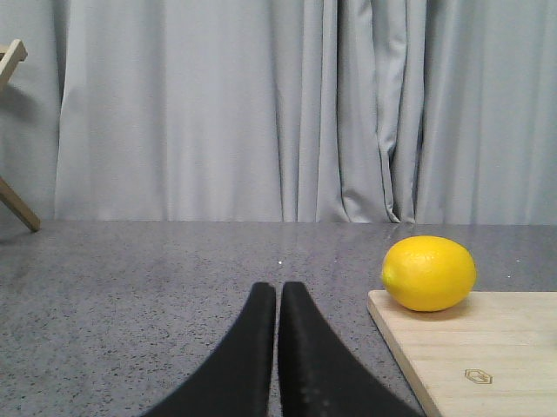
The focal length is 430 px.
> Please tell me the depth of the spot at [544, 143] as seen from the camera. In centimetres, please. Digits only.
74.9
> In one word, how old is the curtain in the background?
Unknown
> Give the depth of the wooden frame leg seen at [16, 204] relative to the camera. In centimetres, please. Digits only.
59.4
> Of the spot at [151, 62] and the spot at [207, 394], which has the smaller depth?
spot at [207, 394]
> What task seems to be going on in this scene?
It looks like a tabletop handling task, perhaps picking up or placing the yellow item on the pale board.
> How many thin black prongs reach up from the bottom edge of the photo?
There are two thin black prongs.
